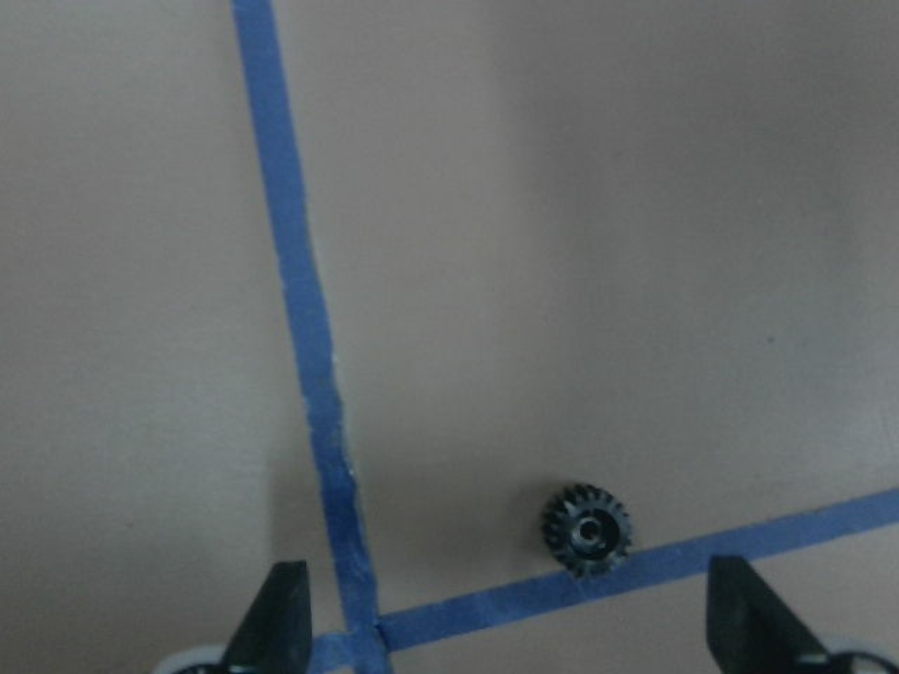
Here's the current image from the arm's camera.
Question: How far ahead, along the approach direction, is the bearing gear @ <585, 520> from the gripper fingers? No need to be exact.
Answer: 1 centimetre

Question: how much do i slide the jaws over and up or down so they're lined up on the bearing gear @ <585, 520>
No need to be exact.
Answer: right by 2 centimetres, up by 1 centimetre

